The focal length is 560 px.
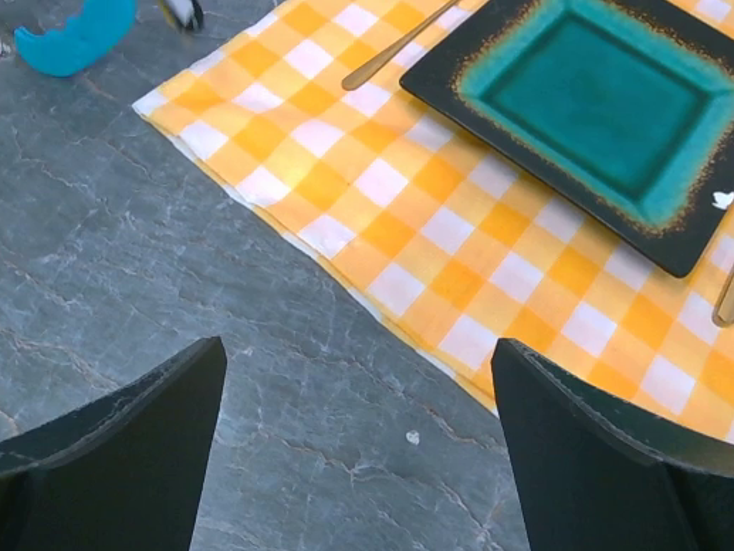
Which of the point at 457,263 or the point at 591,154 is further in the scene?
the point at 591,154

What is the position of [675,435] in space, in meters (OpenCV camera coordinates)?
(0.047, 0.024, 0.084)

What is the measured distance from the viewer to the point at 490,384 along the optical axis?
292 mm

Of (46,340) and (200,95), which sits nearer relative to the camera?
(46,340)

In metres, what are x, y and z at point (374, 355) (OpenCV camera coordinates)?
(0.004, 0.043, 0.302)

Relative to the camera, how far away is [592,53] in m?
0.40

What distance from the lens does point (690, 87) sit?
388 mm

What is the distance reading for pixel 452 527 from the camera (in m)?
0.27

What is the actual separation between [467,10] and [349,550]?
1.223 feet

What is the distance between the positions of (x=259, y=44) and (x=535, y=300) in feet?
0.82

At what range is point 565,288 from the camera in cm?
32.1

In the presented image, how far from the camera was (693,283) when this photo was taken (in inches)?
13.03

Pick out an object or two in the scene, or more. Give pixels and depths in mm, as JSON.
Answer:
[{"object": "clip", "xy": [77, 24], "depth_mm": 329}]

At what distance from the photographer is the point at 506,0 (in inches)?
15.44

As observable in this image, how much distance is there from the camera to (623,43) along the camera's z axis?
1.314 feet

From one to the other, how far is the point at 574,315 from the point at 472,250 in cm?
6.8

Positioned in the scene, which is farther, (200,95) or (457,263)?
(200,95)

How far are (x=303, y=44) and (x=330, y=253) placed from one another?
0.17m
